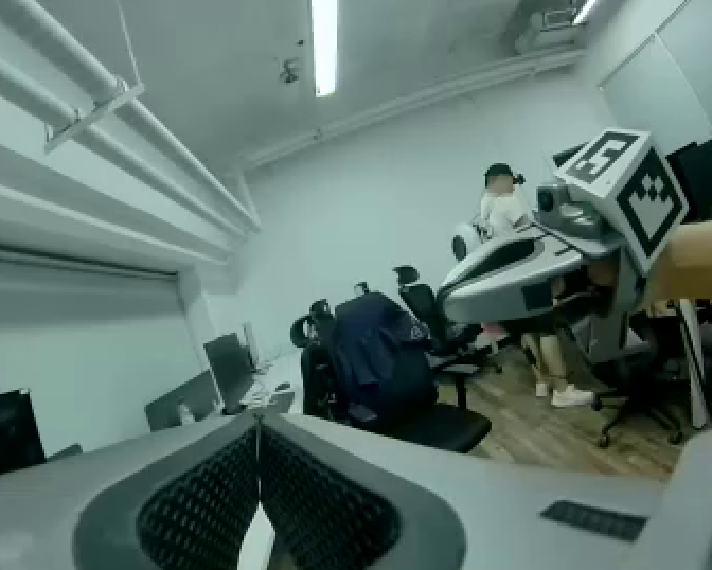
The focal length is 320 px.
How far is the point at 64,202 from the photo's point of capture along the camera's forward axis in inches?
37.04

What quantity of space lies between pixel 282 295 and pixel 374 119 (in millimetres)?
2053

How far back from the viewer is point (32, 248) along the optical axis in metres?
0.85

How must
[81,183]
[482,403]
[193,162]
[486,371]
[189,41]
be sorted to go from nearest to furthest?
[81,183] → [193,162] → [189,41] → [482,403] → [486,371]

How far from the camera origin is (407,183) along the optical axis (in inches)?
130.96

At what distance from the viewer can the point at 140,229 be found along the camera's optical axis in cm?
158.3

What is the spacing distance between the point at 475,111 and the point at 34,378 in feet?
14.34

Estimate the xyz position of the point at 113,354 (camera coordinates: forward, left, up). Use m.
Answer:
(1.273, 1.175, -0.383)

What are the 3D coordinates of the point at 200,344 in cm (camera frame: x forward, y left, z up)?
(223.4, 116.4, -48.0)

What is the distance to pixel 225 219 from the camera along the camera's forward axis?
2.26 metres

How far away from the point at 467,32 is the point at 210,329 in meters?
3.99

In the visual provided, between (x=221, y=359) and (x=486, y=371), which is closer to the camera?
(x=221, y=359)

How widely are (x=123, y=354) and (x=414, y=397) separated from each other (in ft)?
5.10

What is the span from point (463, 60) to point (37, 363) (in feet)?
14.96

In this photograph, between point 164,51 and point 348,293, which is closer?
point 164,51

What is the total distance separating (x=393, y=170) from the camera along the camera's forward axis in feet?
10.89

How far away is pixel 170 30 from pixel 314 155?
1902 mm

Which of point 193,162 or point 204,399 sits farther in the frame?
point 204,399

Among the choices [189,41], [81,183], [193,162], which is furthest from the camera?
[189,41]

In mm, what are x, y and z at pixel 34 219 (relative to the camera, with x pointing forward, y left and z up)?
(746, 1121, 228)

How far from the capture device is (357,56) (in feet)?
8.96

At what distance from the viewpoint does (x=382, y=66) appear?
10.041 ft

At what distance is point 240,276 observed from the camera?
3.13 m
